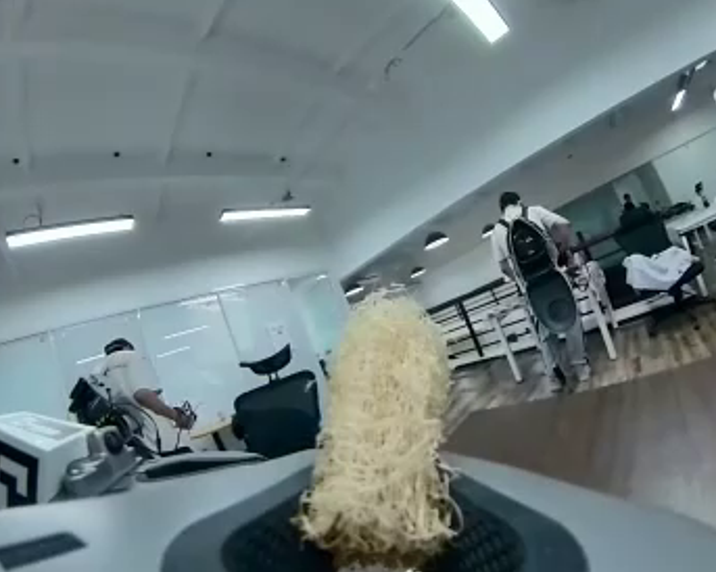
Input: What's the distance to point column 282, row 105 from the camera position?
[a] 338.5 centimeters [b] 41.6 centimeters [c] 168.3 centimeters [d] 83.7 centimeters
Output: a
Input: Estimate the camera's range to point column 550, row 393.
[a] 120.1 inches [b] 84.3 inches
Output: b
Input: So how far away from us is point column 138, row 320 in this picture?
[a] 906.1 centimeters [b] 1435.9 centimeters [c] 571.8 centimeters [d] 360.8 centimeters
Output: d
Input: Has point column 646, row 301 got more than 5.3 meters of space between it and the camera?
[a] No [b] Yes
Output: a
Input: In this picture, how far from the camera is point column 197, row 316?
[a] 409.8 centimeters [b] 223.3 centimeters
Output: a
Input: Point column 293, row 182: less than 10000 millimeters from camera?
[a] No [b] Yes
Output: b
